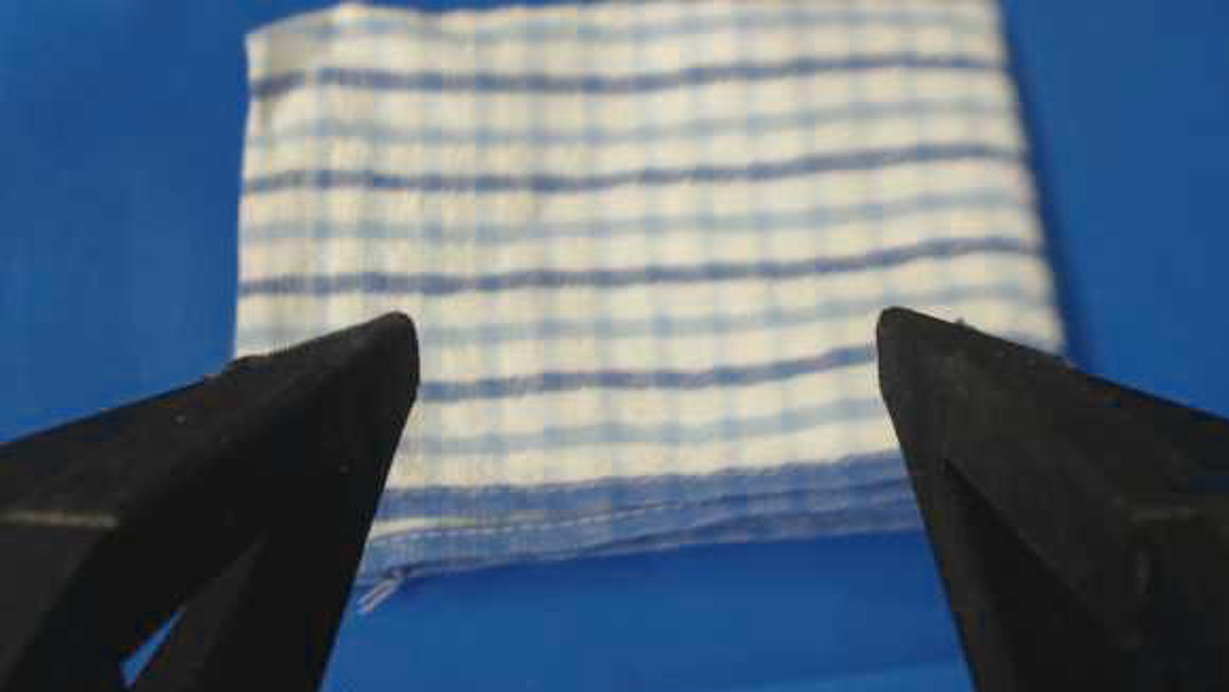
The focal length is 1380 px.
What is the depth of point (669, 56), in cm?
34.1
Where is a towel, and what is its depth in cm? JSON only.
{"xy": [644, 217], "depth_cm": 32.4}
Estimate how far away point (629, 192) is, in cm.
32.8
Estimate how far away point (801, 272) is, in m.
0.315
